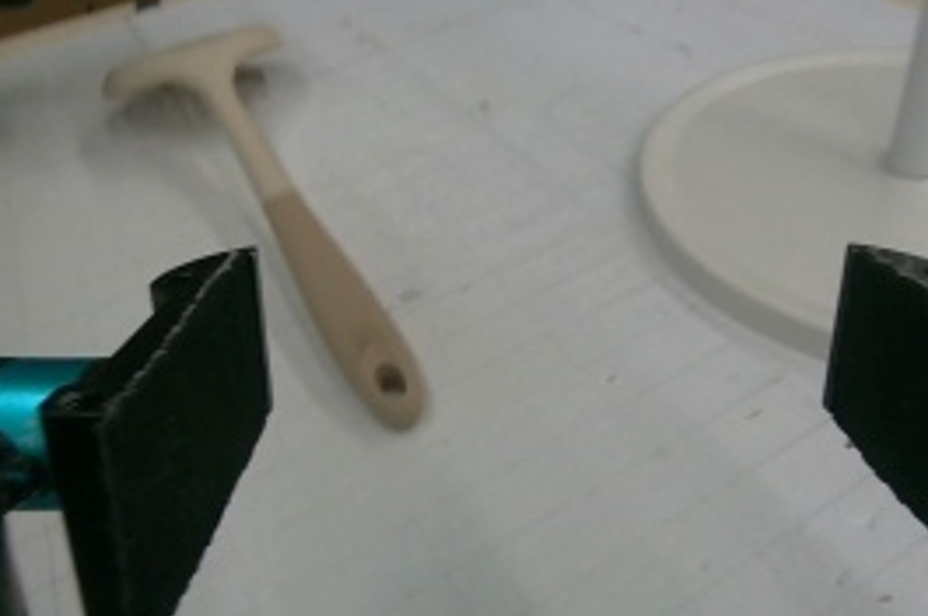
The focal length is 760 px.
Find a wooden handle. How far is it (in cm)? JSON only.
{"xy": [351, 323], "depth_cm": 25.6}
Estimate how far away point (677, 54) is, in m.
0.415
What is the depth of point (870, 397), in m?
0.092
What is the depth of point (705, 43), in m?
0.421
